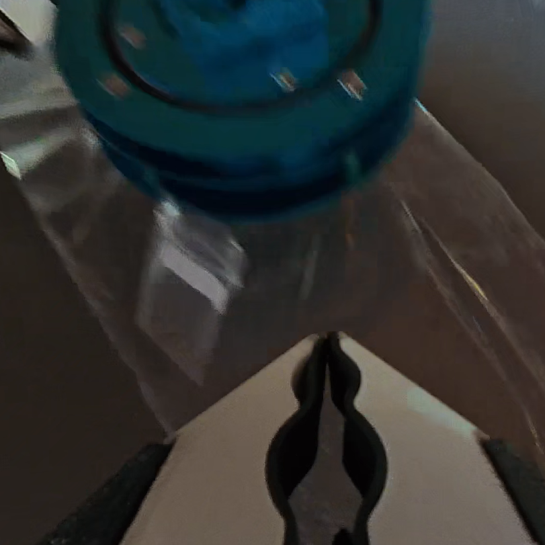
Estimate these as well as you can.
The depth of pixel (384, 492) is 78 millimetres.
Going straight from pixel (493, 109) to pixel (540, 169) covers 39 millimetres.
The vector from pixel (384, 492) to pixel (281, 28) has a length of 148 millimetres.
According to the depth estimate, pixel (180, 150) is 171 millimetres from the camera.
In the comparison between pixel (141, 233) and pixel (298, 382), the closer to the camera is pixel (298, 382).
